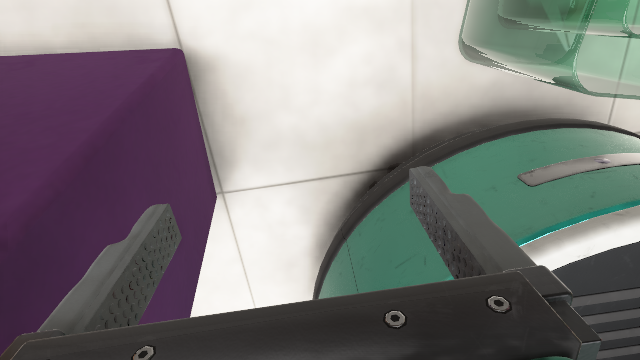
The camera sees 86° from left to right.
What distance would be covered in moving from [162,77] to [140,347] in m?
0.289

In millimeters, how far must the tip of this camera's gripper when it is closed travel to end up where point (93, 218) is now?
110

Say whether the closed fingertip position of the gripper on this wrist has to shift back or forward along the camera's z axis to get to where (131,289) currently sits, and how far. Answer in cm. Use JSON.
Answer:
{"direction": "back", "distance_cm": 4.4}

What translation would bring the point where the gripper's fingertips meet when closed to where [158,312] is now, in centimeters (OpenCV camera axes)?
(-10.7, 8.7, 9.4)

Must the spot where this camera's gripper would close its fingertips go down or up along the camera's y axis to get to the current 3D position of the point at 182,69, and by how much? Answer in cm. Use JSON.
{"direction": "up", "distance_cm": 13.0}

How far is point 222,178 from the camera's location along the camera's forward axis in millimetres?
489

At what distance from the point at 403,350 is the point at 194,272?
333 millimetres

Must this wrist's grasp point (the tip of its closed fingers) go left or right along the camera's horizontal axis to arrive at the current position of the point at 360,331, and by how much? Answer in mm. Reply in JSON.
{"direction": "right", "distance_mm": 21}

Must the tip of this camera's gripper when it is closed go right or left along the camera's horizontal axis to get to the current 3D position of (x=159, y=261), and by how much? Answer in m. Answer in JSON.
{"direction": "left", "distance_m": 0.052}

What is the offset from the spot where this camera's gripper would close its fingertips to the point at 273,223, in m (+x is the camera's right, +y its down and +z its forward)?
(-0.058, 0.055, 0.363)

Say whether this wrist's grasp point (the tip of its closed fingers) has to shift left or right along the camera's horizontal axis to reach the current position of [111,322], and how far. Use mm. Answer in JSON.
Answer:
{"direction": "left", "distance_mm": 51}

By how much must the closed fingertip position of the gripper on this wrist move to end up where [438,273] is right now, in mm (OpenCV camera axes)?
(109, 65, 118)

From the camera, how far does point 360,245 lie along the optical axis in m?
0.397

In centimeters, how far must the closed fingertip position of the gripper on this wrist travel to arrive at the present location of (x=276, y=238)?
38.8

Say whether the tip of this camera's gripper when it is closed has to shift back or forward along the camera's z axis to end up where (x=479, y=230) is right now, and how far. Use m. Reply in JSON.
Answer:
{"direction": "back", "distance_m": 0.054}

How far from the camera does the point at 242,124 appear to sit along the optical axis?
457 mm

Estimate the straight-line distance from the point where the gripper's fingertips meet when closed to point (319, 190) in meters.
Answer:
0.344

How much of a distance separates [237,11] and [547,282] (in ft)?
1.350

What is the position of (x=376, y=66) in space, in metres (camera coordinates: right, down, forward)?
(0.071, -0.143, 0.437)

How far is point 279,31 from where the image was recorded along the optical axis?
1.351ft
